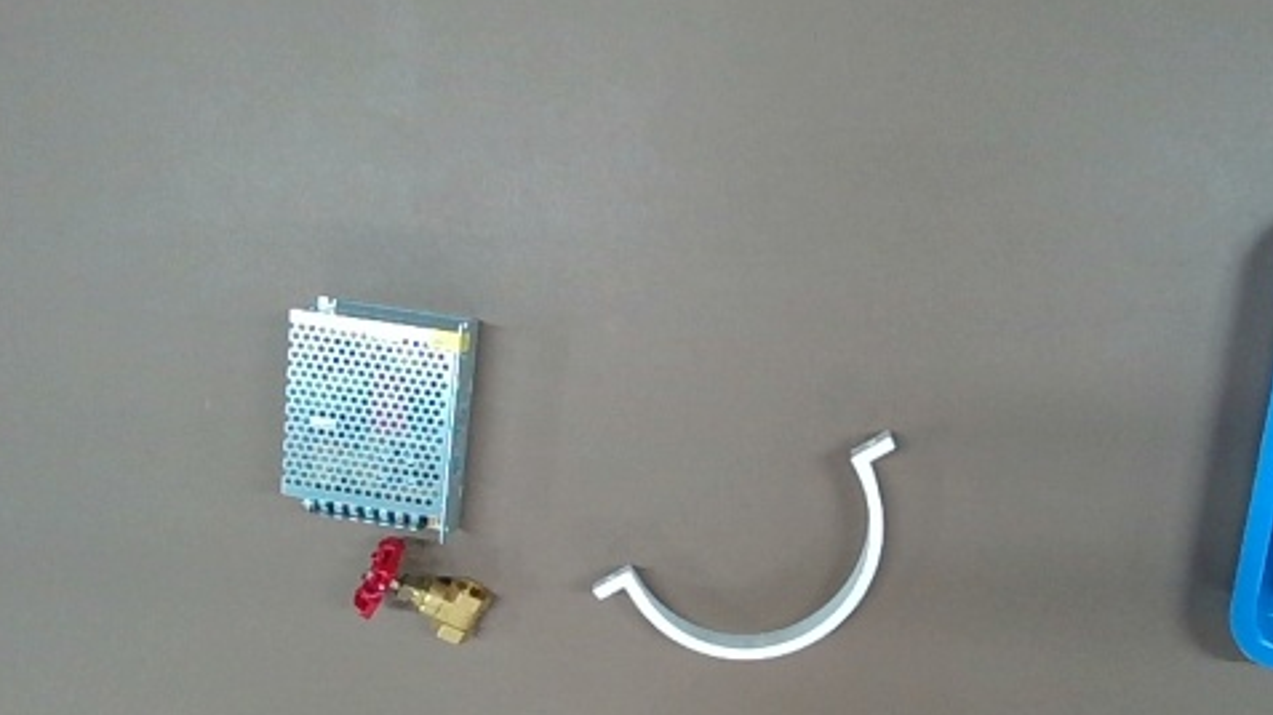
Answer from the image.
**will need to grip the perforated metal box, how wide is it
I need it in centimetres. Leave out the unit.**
10.6

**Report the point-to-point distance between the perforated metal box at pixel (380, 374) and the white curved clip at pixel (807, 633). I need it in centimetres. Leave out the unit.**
29.0

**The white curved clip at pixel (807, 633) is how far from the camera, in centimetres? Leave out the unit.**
62.1

